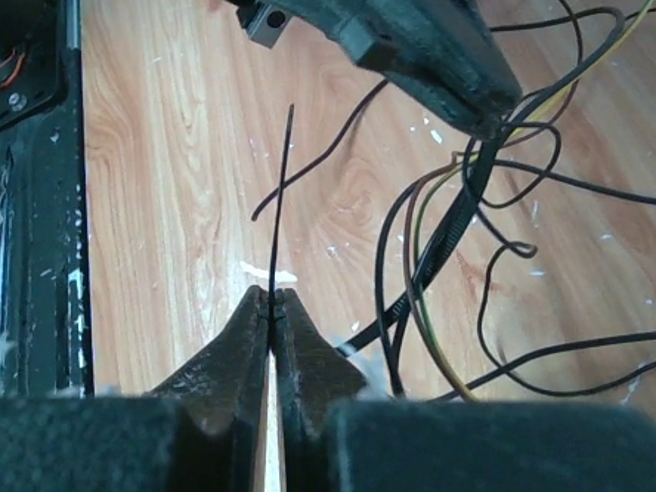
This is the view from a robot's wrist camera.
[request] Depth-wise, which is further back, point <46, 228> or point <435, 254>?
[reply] point <46, 228>
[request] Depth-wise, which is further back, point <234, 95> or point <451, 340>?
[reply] point <234, 95>
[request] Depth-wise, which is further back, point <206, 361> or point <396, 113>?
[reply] point <396, 113>
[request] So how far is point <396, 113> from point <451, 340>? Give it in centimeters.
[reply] 12.0
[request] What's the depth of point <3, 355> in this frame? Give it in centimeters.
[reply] 33.3
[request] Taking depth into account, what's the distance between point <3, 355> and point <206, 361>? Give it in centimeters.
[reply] 30.1
